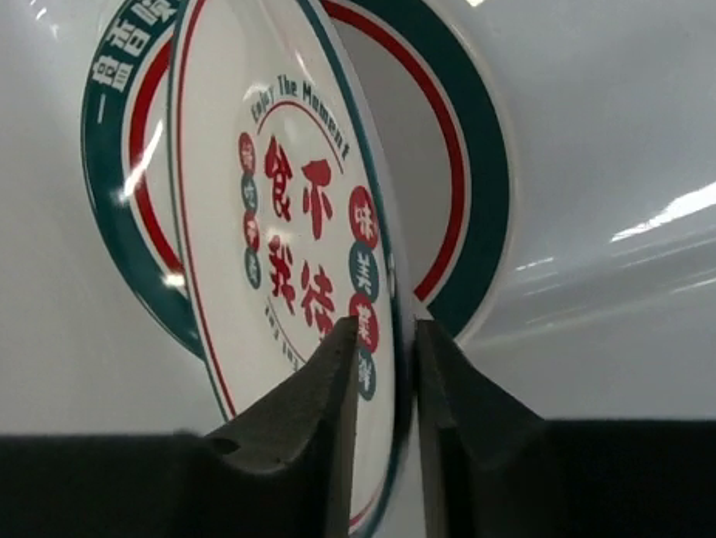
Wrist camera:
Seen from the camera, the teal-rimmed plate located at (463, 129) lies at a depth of 9.6 inches.
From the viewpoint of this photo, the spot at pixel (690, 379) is 10.4 inches away.
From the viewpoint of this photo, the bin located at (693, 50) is 8.5 inches away.
